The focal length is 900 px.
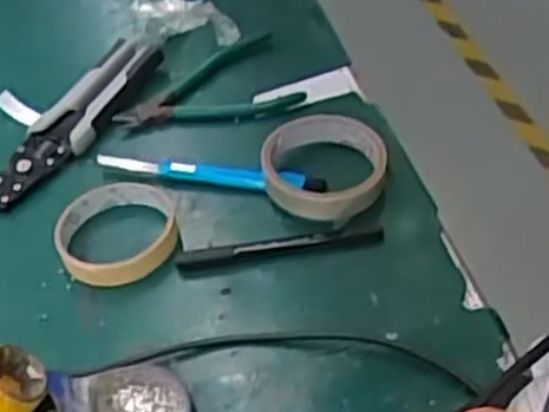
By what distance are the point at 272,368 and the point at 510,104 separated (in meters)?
1.294

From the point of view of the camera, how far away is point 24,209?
65.9 centimetres

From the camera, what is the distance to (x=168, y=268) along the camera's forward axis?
23.90 inches

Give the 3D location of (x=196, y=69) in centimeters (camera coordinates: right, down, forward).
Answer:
(-6.6, -11.5, 76.3)

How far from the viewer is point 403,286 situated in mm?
568

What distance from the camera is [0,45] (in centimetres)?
77.0

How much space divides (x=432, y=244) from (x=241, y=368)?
15.0 cm

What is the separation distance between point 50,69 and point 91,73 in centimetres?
4.0

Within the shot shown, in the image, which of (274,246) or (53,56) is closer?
(274,246)

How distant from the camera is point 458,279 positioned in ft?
1.845

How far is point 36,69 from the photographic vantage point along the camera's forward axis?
2.467 feet

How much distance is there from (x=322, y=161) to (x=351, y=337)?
154 millimetres

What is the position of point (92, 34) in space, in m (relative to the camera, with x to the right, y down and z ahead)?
(-0.159, -0.150, 0.792)

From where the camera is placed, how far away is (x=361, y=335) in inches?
21.48

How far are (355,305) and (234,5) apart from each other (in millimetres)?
347

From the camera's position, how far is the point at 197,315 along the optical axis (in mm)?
576

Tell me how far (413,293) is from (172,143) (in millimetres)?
243

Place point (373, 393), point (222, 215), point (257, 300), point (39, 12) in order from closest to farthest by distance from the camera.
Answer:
point (373, 393)
point (257, 300)
point (222, 215)
point (39, 12)

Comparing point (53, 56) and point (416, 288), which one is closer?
point (416, 288)

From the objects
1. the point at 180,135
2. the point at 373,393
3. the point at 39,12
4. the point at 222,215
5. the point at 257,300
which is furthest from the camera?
the point at 39,12

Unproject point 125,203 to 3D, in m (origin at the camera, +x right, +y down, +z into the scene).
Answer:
(-0.107, -0.002, 0.650)

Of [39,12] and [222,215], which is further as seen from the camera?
[39,12]

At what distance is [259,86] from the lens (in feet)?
2.377
